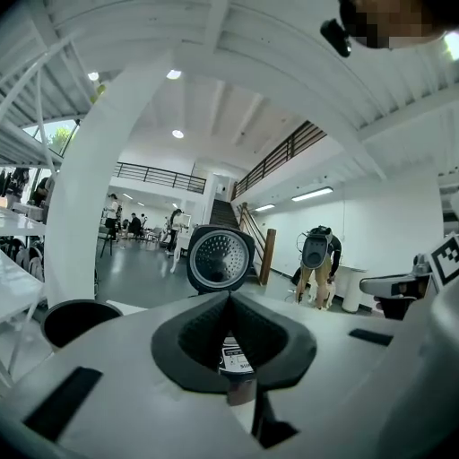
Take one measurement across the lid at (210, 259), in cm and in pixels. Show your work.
Actual span ≈ 25.7 cm
Opposite edges: (187, 257), (252, 263)
Span in pixels = √((252 - 187)² + (263 - 257)²) = 65 px
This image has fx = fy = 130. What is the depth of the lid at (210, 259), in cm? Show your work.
Depth = focal length × actual span / span in pixels = 130 × 25.7 / 65 = 51.4 cm
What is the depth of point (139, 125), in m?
4.574
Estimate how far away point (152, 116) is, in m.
4.298
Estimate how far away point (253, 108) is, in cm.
390.2
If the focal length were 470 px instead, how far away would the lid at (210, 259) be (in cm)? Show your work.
Depth = focal length × actual span / span in pixels = 470 × 25.7 / 65 = 185.8 cm
